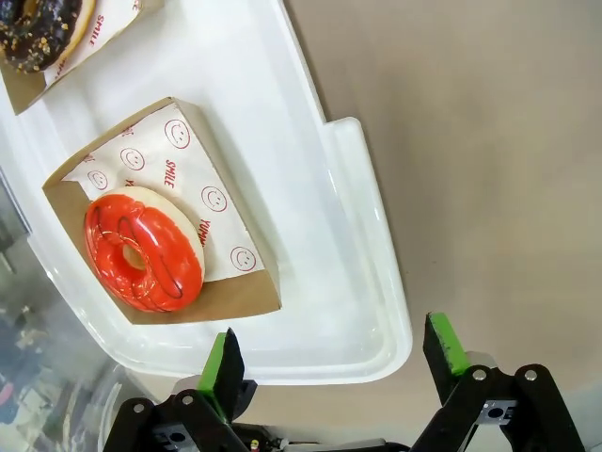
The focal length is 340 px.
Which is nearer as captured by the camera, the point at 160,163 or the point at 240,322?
the point at 160,163

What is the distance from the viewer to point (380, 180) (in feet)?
0.589

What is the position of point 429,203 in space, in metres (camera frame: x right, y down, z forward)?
(0.072, -0.015, 0.180)

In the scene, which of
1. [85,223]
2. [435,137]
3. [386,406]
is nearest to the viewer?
[435,137]

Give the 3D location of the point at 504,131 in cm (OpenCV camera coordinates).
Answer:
(10.6, -5.1, 14.9)

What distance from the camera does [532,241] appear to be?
0.175 metres

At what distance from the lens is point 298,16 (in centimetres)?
14.3

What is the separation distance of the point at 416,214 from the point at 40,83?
10.44 inches

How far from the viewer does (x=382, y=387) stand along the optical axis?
27.3 centimetres

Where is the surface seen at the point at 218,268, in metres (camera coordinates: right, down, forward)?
(-0.056, 0.026, 0.229)

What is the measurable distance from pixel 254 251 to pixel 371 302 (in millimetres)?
83

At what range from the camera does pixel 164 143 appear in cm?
18.6

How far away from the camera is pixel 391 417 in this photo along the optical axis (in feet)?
0.976

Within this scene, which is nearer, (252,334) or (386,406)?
(252,334)

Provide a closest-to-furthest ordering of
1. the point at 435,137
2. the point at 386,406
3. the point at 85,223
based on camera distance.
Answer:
the point at 435,137 → the point at 85,223 → the point at 386,406

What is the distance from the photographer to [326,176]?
0.589ft

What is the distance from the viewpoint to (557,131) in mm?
140

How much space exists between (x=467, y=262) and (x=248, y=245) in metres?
0.137

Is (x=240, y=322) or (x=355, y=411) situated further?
(x=355, y=411)

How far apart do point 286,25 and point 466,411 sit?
157mm

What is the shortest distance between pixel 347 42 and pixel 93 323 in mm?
325

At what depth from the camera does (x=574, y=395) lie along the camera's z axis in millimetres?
240

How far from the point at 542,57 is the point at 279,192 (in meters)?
0.162
